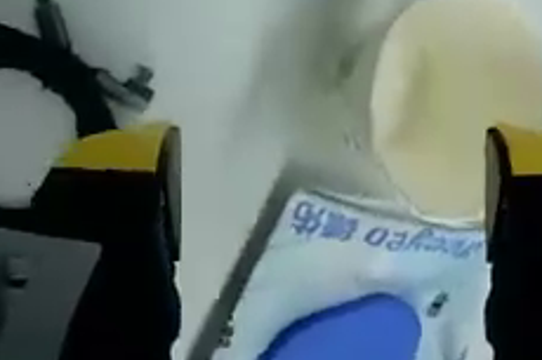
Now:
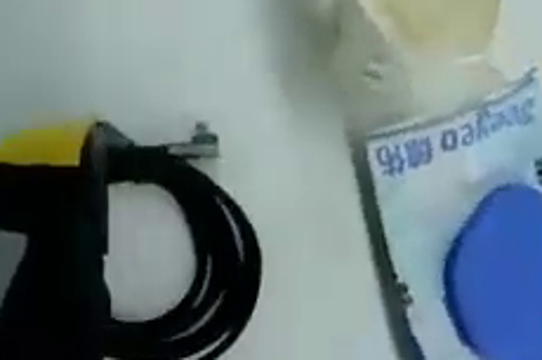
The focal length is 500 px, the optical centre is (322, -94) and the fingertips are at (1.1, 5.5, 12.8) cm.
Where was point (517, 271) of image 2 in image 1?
out of view
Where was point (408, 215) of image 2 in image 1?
[284, 274]
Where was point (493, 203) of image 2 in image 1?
[370, 305]
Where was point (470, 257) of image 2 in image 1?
[312, 337]
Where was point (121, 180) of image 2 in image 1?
[15, 68]
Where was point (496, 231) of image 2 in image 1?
[354, 329]
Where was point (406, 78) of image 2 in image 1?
[377, 167]
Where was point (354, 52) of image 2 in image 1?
[341, 115]
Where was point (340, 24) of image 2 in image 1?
[354, 65]
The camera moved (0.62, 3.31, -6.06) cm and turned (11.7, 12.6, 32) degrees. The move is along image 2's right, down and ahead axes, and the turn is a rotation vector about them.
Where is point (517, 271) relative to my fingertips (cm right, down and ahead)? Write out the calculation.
Same point in image 1: out of view, so can't triangulate
Estimated depth ≈ 18.0 cm
Right of the camera ≈ 9.4 cm
Down from the camera ≈ 17.8 cm
From the fingertips = (right, down, depth) - fingertips = (9.4, 17.8, 18.0) - (1.1, 5.5, 12.8) = (8.3, 12.3, 5.2) cm
Is that point where the fingertips would close? no
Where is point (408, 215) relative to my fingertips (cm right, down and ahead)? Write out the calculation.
Same point in image 1: (284, 274)
Lens distortion: too large to triangulate
Estimated depth ≈ 19.6 cm
Right of the camera ≈ 4.0 cm
Down from the camera ≈ 14.3 cm
From the fingertips = (right, down, depth) - fingertips = (4.0, 14.3, 19.6) - (1.1, 5.5, 12.8) = (2.9, 8.8, 6.8) cm
Is that point where the fingertips would close? no
